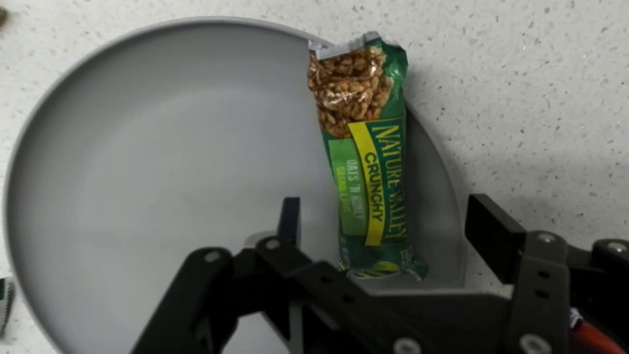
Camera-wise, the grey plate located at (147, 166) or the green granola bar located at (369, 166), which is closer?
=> the green granola bar
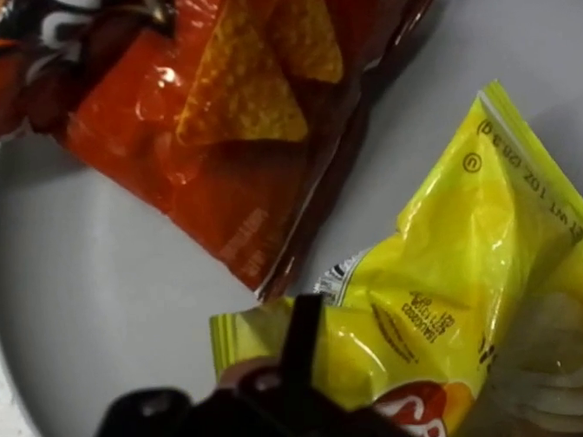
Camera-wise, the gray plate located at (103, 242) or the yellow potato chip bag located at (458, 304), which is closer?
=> the yellow potato chip bag
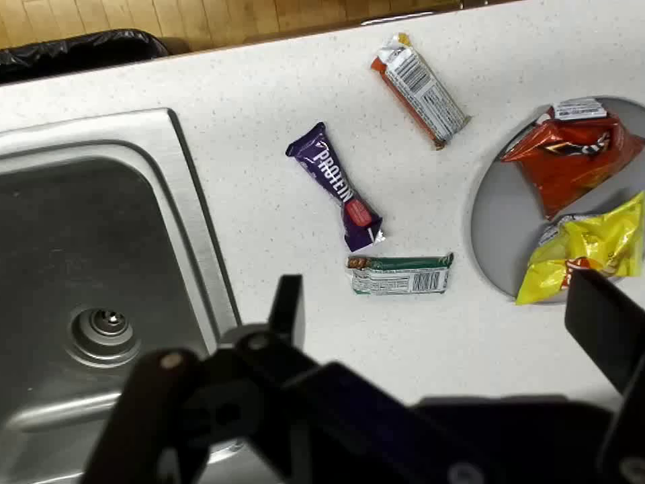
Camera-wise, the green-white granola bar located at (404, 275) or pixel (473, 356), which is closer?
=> the green-white granola bar located at (404, 275)
